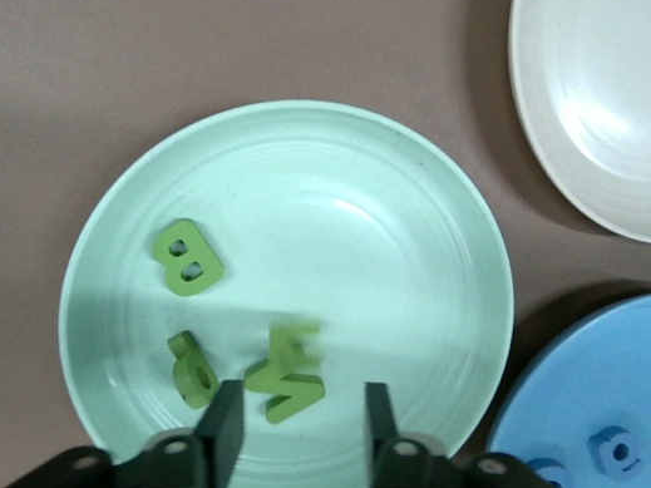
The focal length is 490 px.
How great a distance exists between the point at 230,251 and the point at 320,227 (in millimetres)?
43

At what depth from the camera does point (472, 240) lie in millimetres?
225

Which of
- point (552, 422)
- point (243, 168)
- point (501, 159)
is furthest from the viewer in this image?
point (552, 422)

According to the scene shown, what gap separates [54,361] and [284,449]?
0.12 meters

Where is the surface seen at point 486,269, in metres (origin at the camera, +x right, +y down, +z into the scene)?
(0.075, 0.012, 0.227)

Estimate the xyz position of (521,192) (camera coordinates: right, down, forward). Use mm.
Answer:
(100, -26, 245)

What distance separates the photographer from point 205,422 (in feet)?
0.43

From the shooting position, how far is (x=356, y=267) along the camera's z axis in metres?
0.23

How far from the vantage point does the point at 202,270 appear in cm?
21.5

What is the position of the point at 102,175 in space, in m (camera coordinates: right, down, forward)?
(-0.097, -0.030, 0.211)

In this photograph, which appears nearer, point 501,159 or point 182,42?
point 182,42

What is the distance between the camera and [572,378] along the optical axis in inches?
10.31

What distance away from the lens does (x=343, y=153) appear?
214 mm

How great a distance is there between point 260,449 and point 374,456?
13.3 cm

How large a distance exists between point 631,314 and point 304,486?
0.630 ft

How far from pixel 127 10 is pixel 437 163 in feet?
0.47

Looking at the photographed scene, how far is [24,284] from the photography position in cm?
21.5

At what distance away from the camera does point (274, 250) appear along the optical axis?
225 mm

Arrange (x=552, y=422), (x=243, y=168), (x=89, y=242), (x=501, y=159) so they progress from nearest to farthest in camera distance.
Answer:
(x=89, y=242) → (x=243, y=168) → (x=501, y=159) → (x=552, y=422)

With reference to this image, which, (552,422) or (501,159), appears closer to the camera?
(501,159)

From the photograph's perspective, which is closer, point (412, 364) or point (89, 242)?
point (89, 242)

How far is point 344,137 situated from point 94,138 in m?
0.11

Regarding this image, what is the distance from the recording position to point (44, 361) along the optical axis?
0.733 ft
